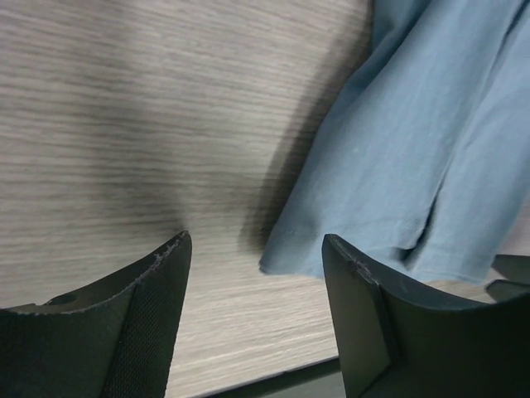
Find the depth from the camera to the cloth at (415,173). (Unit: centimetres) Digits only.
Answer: 19.5
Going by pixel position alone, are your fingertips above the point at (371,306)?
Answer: yes
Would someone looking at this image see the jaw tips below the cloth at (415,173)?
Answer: yes
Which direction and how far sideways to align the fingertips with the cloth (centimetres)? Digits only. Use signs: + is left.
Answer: -9.4
